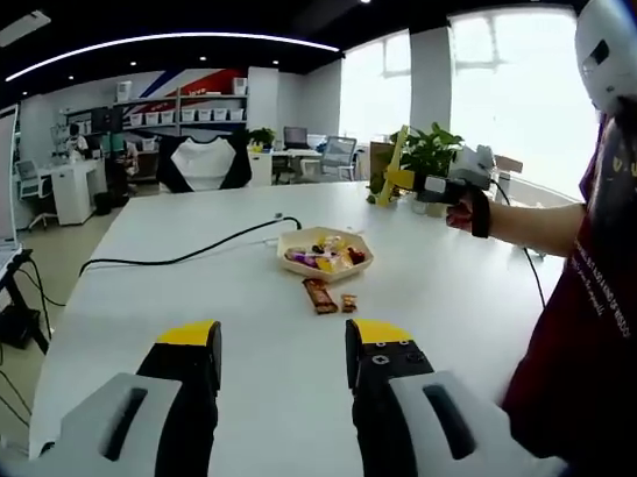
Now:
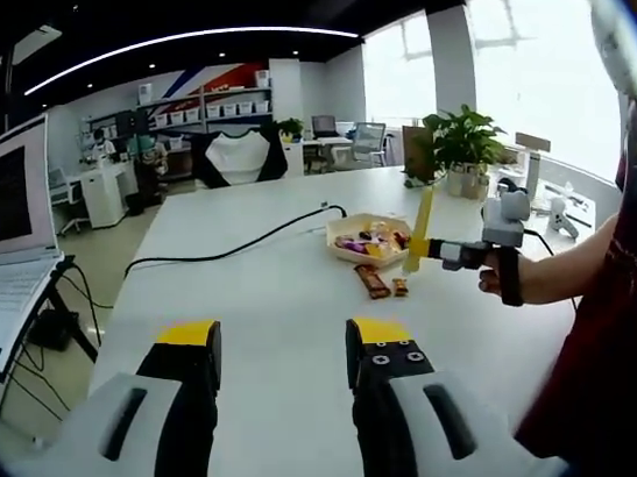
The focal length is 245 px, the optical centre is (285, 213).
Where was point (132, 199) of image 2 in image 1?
[100, 198]
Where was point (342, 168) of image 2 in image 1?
[310, 180]
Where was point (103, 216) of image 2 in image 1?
[70, 214]
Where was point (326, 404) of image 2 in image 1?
[260, 416]
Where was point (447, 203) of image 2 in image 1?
[409, 220]
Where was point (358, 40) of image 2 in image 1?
[338, 54]
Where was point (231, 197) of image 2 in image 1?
[190, 202]
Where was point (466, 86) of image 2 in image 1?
[441, 106]
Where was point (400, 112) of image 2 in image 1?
[371, 128]
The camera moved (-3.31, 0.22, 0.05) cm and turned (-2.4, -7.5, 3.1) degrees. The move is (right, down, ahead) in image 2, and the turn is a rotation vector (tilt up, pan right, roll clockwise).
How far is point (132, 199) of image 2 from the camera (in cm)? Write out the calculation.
In image 1: (100, 198)
Lens distortion: too large to triangulate
Depth ≈ 302.8 cm
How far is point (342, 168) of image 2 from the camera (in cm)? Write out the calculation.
In image 1: (310, 180)
Lens distortion: small
Corrected for the turn = (310, 180) rotated by (2.4, 7.5, -3.1) degrees = (341, 166)
Parallax in y = 166 - 168 = -2 px, too small to triangulate
Depth ≈ 291.3 cm
